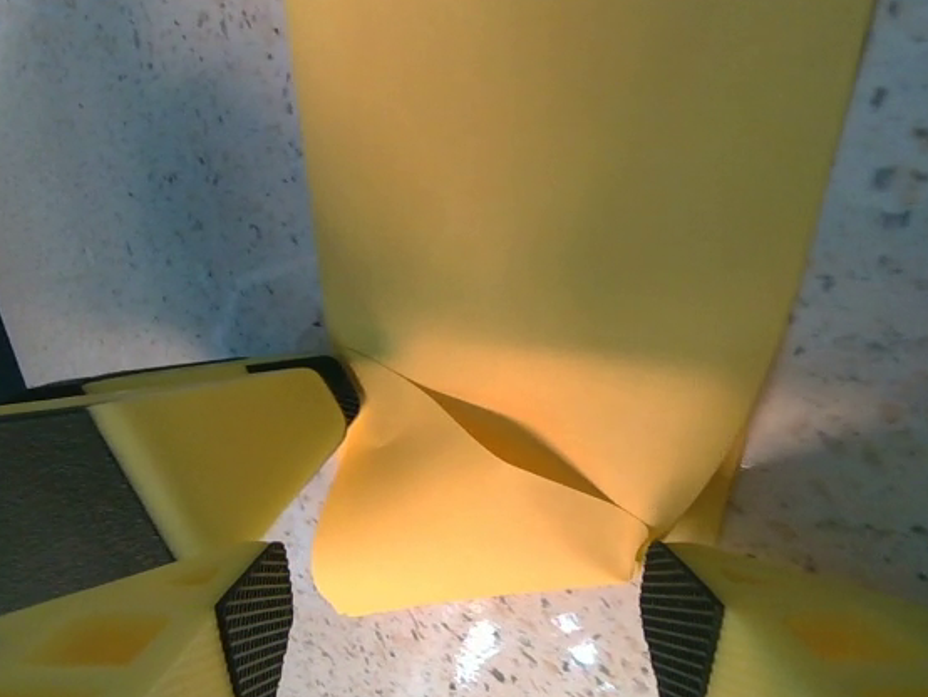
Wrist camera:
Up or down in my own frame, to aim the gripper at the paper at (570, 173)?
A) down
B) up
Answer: B) up
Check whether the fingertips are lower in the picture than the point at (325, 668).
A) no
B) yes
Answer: A) no
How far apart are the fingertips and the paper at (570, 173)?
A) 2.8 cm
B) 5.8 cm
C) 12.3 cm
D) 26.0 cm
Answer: B) 5.8 cm
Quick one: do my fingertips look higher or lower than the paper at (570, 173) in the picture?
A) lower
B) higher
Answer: A) lower
